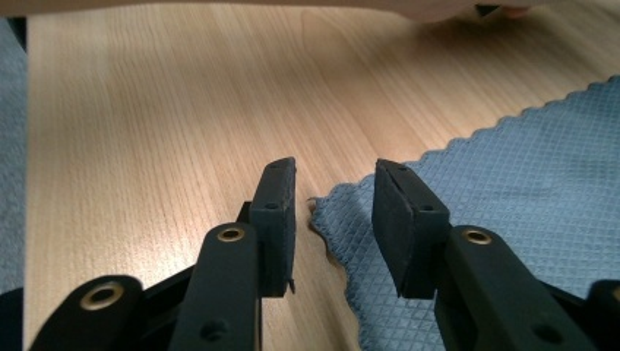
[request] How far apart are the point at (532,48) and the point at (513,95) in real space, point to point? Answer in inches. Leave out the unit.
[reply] 1.6
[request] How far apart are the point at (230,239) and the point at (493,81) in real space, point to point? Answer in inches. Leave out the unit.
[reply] 5.8
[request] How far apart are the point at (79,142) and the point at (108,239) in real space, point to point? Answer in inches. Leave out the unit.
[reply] 1.9
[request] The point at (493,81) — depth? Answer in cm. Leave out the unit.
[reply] 15.2
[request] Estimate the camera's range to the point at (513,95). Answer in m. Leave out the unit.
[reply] 0.147
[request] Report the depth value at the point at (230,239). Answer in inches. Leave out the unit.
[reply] 2.6
